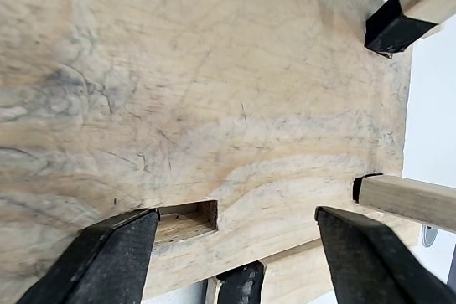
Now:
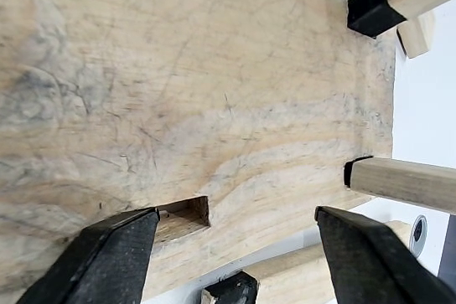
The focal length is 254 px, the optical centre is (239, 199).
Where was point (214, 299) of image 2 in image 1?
[220, 282]
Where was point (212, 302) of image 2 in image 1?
[218, 285]
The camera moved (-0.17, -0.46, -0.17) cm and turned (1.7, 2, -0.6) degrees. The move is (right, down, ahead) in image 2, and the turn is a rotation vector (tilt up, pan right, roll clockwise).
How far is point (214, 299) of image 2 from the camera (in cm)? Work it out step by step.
In image 1: (220, 282)
Lens distortion: small
Without the rotation = (220, 282) rotated by (-1.7, -2, 0.6) degrees = (210, 290)
Parallax in y = 290 - 299 = -9 px, too small to triangulate
Depth: about 12.2 cm
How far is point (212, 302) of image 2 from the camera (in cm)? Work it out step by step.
In image 1: (218, 285)
Lens distortion: small
Without the rotation = (218, 285) rotated by (-1.7, -2, 0.6) degrees = (208, 294)
Parallax in y = 294 - 302 = -8 px, too small to triangulate
Depth: about 12.2 cm
